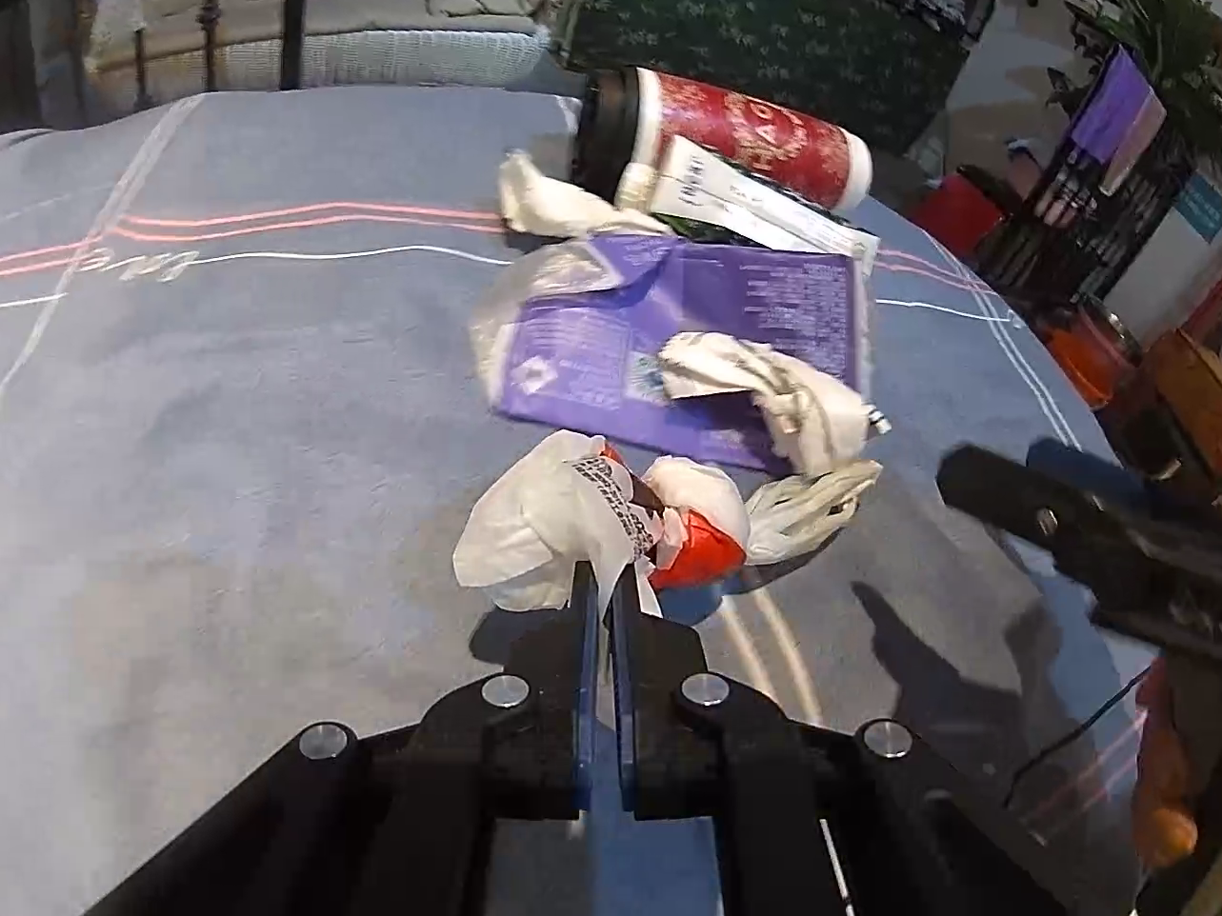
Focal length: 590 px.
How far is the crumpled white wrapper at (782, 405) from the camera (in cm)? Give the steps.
True size ≈ 8.7 cm
Endpoints: (670, 340), (861, 452)
Size in the image = √((861 - 670)² + (452 - 340)²) = 221 px
Distance = focal length · true size / size in the image = 590 · 8.7 / 221 = 23.2 cm
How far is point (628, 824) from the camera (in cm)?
13.4
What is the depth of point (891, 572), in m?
0.212
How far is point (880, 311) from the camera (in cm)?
34.5
